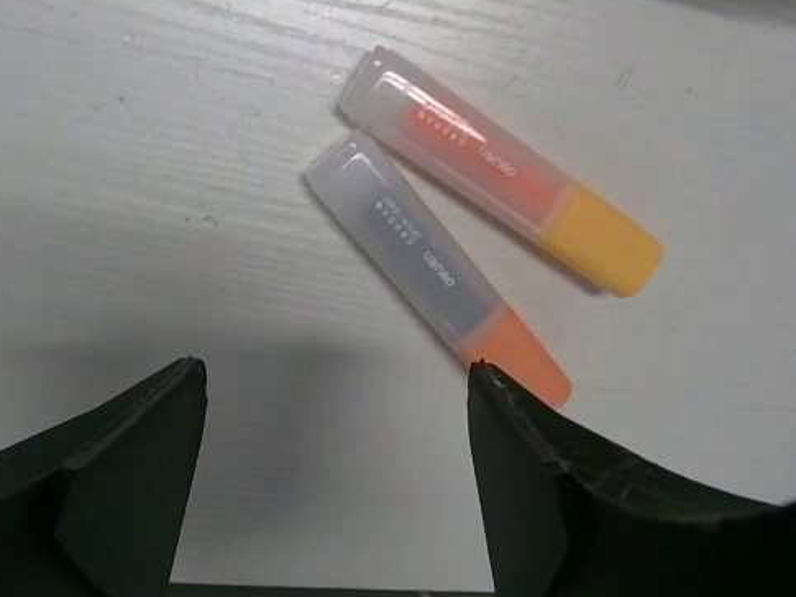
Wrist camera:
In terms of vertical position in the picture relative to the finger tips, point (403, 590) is further down.
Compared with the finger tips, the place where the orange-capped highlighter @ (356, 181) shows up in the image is higher.
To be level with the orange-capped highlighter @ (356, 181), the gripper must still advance 70 mm.
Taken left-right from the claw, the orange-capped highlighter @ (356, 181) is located 5 mm to the right.
